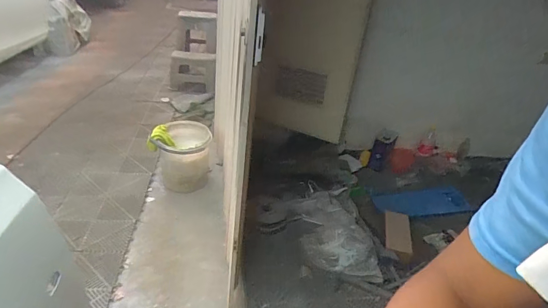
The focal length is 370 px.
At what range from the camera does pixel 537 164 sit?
0.261m

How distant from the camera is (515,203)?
0.272 m

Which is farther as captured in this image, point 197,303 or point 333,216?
point 333,216

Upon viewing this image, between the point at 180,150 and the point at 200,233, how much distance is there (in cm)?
44.1

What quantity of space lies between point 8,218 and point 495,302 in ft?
2.436

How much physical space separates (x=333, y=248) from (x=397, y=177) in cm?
81.4

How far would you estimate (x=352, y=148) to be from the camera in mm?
2550

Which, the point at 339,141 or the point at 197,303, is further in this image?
the point at 339,141

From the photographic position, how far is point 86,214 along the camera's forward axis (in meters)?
1.756

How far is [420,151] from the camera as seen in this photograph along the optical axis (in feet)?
7.969

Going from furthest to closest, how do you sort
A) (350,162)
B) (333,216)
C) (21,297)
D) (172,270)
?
(350,162)
(333,216)
(172,270)
(21,297)

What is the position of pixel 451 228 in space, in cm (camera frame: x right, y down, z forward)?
(96.6, 40.7, 199.7)

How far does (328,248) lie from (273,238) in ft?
0.889

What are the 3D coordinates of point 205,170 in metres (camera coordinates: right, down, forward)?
(-0.389, 0.093, 2.085)

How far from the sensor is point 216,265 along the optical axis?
1615mm

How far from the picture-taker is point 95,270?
1.556 metres

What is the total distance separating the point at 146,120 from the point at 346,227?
5.028 ft

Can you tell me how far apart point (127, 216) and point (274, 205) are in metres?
0.748

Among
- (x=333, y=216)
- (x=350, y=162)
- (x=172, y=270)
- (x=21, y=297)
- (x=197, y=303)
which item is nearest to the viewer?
(x=21, y=297)

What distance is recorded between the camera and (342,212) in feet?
6.249

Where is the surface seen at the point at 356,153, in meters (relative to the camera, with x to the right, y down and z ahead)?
(0.564, -0.005, 2.513)

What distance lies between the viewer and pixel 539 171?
257 millimetres

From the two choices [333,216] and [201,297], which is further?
[333,216]
